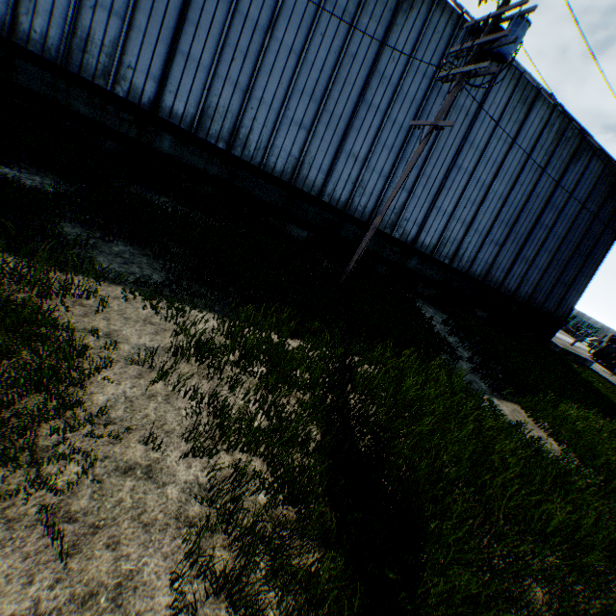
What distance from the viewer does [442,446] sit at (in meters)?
5.35

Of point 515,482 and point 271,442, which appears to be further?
point 515,482

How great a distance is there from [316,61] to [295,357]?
42.4 feet

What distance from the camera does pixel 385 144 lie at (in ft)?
47.2

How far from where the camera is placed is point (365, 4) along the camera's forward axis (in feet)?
40.7

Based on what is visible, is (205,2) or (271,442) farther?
(205,2)

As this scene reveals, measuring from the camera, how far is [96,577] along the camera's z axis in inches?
94.5

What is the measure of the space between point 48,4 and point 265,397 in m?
14.4

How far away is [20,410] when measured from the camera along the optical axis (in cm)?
313

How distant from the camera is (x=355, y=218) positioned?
14.9 metres

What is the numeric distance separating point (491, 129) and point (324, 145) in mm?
9061

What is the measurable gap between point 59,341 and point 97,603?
296 centimetres

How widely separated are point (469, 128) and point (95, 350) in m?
18.3

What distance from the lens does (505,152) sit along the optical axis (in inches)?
644

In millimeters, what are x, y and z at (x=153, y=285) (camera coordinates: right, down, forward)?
(-3009, -441, 6000)

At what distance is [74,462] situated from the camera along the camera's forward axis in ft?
9.76

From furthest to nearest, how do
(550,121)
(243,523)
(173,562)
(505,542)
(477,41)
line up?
(550,121), (477,41), (505,542), (243,523), (173,562)

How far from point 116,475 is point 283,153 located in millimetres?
13158

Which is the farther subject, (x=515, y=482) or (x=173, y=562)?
(x=515, y=482)

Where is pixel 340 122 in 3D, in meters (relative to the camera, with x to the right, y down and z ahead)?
(1.41, -8.13, 13.51)

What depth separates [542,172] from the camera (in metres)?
17.4

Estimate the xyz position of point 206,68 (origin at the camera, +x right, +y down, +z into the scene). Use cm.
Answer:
(-381, -897, 1155)

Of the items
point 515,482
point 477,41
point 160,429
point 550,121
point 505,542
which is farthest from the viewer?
point 550,121
